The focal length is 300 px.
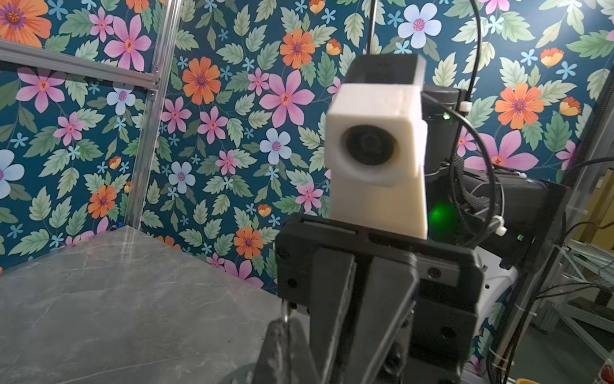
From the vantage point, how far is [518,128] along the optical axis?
2.160ft

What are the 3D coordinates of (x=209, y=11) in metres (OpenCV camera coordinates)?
(-0.264, -0.452, 0.741)

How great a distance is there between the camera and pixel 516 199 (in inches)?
12.89

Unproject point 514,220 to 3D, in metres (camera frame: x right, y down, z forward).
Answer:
(0.234, 0.028, 0.355)

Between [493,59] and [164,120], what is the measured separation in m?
0.836

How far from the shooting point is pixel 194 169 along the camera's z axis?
2.726 ft

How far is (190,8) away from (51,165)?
0.499 metres

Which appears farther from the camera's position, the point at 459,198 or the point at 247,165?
the point at 247,165

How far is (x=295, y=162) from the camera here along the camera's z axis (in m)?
0.771

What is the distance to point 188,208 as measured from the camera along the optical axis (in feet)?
2.807

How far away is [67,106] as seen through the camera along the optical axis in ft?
1.920

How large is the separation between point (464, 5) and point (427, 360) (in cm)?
71.2

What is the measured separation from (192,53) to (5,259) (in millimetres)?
603

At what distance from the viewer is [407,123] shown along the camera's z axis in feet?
0.340

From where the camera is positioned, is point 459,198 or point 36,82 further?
point 36,82

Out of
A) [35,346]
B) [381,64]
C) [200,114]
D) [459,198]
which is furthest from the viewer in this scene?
[200,114]

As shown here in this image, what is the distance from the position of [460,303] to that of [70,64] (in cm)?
71.1

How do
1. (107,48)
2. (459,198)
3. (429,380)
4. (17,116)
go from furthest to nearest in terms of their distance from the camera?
1. (107,48)
2. (17,116)
3. (459,198)
4. (429,380)

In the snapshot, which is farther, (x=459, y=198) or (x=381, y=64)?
(x=459, y=198)

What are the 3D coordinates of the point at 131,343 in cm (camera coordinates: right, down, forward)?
(-30.6, 24.4, 51.4)

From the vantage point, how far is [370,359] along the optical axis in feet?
0.375

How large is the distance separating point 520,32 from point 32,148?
1019mm

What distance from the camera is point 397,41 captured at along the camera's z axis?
66.8 cm
